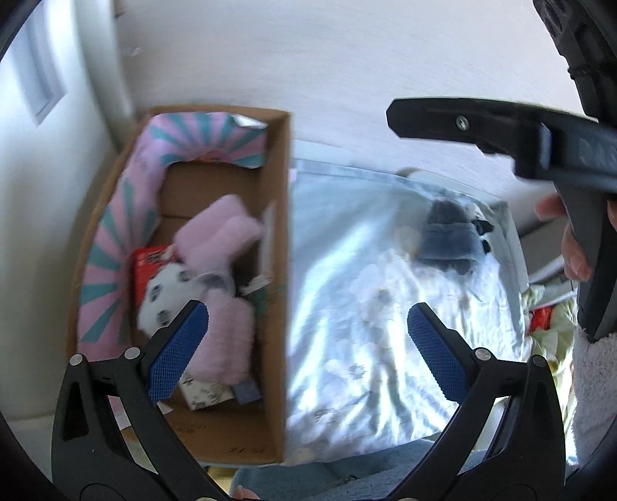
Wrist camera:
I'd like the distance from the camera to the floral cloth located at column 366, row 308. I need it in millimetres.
approx. 286 mm
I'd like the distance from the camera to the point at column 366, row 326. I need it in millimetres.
approx. 277 mm
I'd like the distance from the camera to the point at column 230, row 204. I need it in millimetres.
approx. 238 mm
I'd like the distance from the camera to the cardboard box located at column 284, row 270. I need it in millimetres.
approx. 178 mm
